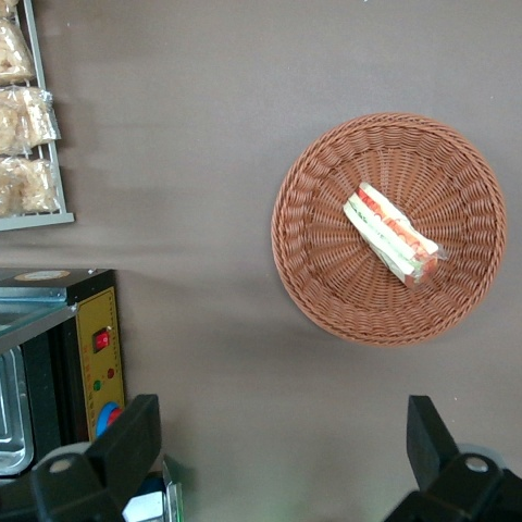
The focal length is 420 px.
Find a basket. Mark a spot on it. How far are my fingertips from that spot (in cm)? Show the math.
Where the fingertips would meet: at (287, 401), depth ≈ 16.3 cm
Basket: at (425, 168), depth ≈ 56.0 cm
Forward = object depth - fingertip depth = 56.0 - 16.3 = 39.7 cm
Right of the fingertips ≈ 15.5 cm
Down from the fingertips ≈ -18.4 cm
Distance = √(forward² + right² + down²) = √(39.7² + 15.5² + (-18.4)²) = 46.4 cm
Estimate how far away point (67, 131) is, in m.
0.563
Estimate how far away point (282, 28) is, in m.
0.539
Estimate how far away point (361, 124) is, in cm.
52.1
